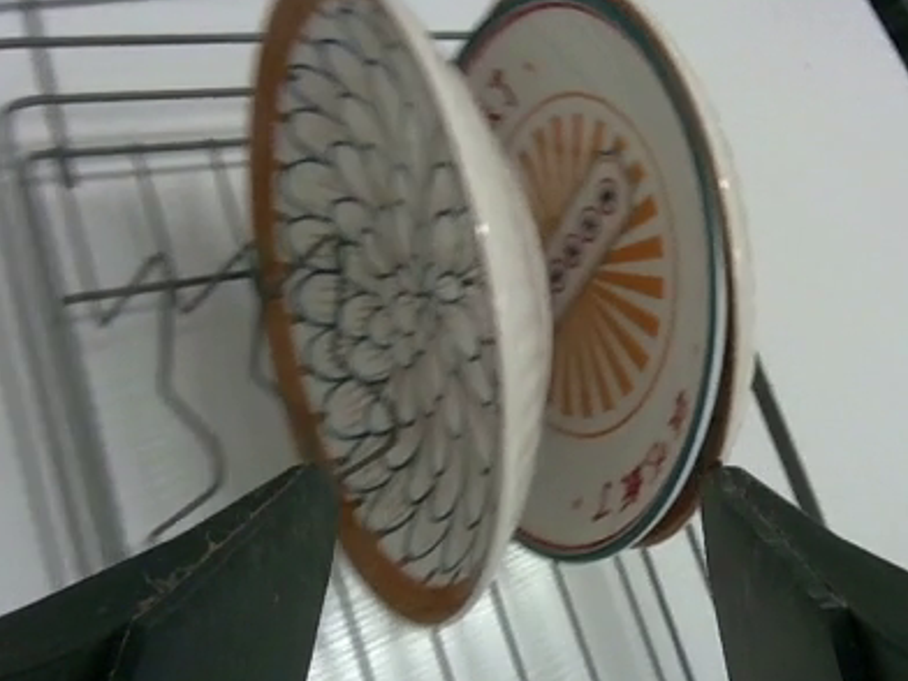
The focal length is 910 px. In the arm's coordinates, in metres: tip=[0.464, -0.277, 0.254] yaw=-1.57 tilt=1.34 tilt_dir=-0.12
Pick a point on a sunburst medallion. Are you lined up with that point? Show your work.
Sunburst medallion: at (617, 249)
Spot straight below the gripper: (263, 668)
Offset right in the image ≈ 0.076 m
Offset up in the image ≈ 0.120 m
Image right, in the arm's axes = (cos(yaw), sin(yaw)) = (cos(-1.57), sin(-1.57)) = (0.001, -1.000)
Image up, in the arm's axes = (-sin(yaw), cos(yaw)) = (1.000, 0.001)
Move = offset right · image right + offset up · image up = 0.076 · (0.001, -1.000) + 0.120 · (1.000, 0.001) = (0.120, -0.076) m
Target = tip + move = (0.464, -0.277) + (0.120, -0.076) = (0.584, -0.353) m
Distance to move = √(0.120² + (-0.076)²) = 0.142 m
Lined up (within 0.02 m)? 0.142 ≥ 0.02, so no
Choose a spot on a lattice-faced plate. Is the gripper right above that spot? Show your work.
Lattice-faced plate: at (390, 316)
Spot straight below the gripper: (263, 668)
Offset right in the image ≈ 0.013 m
Offset up in the image ≈ 0.104 m
Image right, in the arm's axes = (cos(yaw), sin(yaw)) = (cos(-1.57), sin(-1.57)) = (0.001, -1.000)
Image up, in the arm's axes = (-sin(yaw), cos(yaw)) = (1.000, 0.001)
Move = offset right · image right + offset up · image up = 0.013 · (0.001, -1.000) + 0.104 · (1.000, 0.001) = (0.104, -0.013) m
Target = tip + move = (0.464, -0.277) + (0.104, -0.013) = (0.568, -0.290) m
Distance to move = √(0.104² + (-0.013)²) = 0.105 m
Lined up (within 0.02 m)? 0.105 ≥ 0.02, so no
